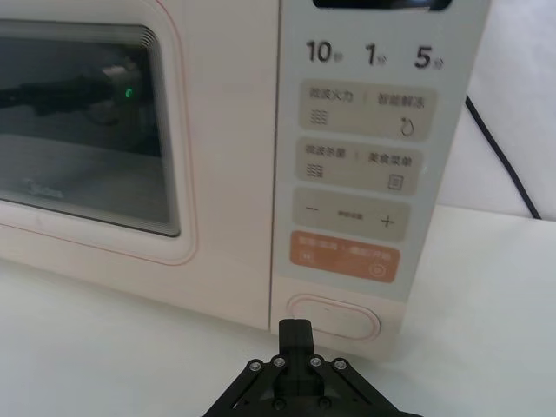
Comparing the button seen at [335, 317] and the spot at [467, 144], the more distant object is the spot at [467, 144].
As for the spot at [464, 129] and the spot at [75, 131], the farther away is the spot at [464, 129].
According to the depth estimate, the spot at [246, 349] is twenty-four centimetres from the camera.
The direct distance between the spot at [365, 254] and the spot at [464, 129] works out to thirty-two centimetres.
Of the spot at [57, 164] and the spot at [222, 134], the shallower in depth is the spot at [222, 134].
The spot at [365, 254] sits eighteen centimetres from the camera.
